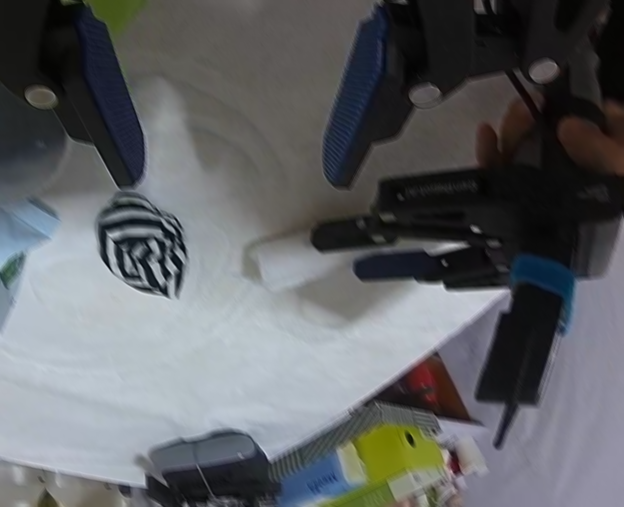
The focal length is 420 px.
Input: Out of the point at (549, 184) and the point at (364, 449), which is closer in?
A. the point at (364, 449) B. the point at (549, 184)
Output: B
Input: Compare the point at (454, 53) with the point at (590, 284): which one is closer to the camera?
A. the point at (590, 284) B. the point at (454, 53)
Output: B
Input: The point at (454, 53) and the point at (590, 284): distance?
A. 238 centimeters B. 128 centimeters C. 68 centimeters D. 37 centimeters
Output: B
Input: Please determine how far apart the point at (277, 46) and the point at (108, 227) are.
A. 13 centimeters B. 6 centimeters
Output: A
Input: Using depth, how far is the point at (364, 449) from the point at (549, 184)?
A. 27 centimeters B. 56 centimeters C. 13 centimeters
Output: B
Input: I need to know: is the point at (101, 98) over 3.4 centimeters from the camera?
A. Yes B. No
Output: A
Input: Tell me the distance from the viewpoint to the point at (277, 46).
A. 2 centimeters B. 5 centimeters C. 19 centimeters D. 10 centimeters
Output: C
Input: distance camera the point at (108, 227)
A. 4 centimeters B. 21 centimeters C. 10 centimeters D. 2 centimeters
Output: B
